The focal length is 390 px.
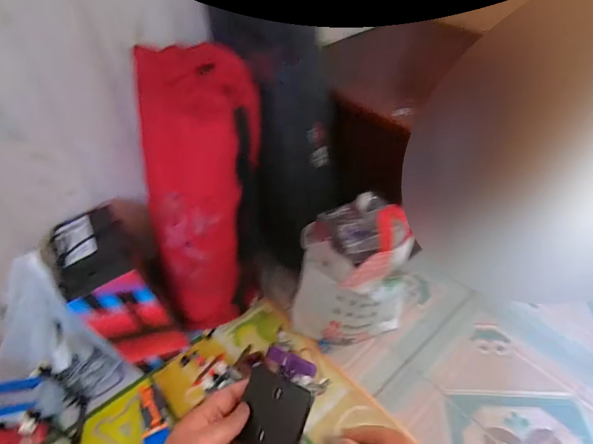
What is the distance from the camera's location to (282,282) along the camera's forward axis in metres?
1.079

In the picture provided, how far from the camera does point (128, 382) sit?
2.842 feet

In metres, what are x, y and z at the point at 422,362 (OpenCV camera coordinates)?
(0.293, 0.329, 0.900)

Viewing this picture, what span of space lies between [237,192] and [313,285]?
0.287 meters

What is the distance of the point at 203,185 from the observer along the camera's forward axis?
70.9 centimetres

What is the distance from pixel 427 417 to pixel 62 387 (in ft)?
2.492

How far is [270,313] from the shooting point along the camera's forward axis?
0.980 metres

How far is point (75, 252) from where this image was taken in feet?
2.337

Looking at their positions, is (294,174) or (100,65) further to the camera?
(294,174)

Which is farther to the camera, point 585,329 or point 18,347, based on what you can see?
point 585,329

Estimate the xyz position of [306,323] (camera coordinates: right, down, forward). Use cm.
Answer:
(2.5, 24.4, 93.1)

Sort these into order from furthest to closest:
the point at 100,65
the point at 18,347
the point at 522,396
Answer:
the point at 522,396 > the point at 18,347 > the point at 100,65

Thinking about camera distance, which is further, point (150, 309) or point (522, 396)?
point (522, 396)

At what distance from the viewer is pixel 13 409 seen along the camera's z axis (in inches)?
29.69

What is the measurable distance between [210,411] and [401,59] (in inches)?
51.26

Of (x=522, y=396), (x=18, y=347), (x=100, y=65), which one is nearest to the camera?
(x=100, y=65)

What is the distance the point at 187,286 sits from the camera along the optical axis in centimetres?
85.8

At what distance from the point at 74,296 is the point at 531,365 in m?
0.981

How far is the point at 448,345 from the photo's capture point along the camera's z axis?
0.922 m

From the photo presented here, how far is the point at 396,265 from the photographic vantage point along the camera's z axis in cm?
78.5

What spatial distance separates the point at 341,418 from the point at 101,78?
80.8 centimetres

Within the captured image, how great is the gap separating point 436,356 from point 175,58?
827 mm

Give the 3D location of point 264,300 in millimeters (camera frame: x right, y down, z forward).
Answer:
(-83, 205, 1010)
